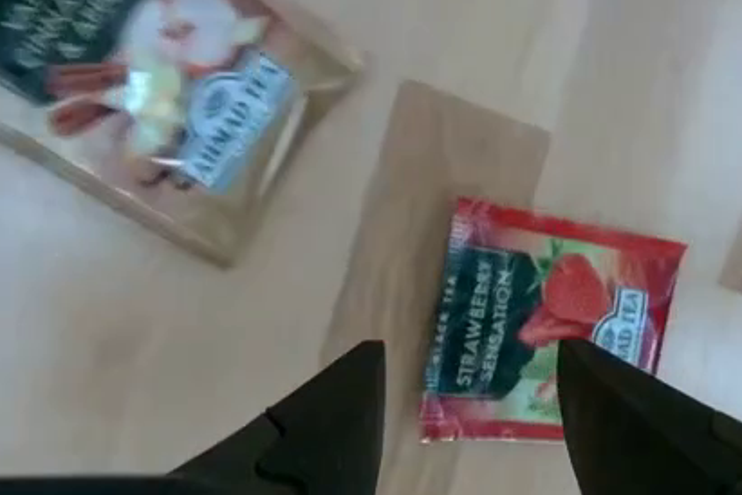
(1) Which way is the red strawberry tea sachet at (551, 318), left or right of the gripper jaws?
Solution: Right.
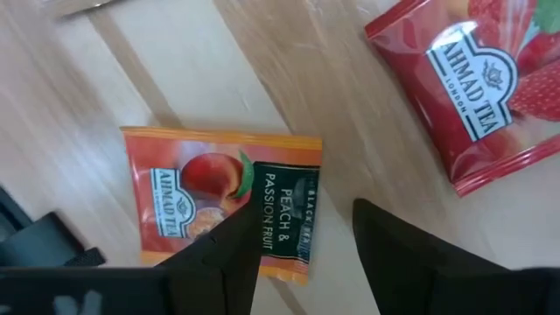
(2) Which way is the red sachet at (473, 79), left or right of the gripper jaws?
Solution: Right.
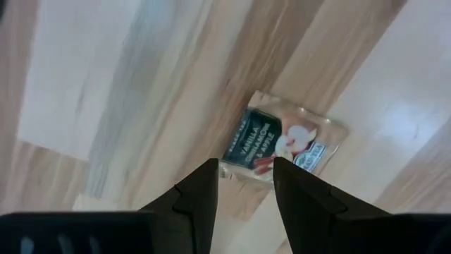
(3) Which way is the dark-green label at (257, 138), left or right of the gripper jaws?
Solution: Right.
